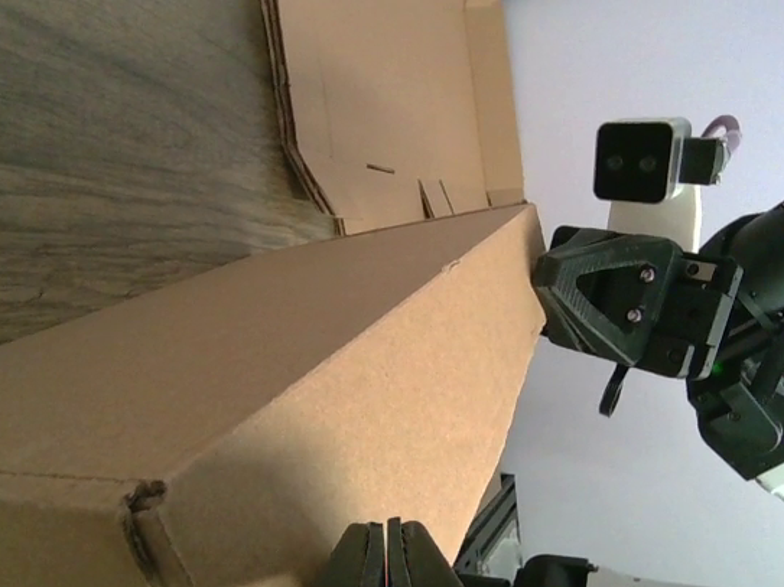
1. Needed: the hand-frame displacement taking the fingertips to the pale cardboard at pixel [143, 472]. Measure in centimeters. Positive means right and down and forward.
[-3.4, -2.3, -0.8]
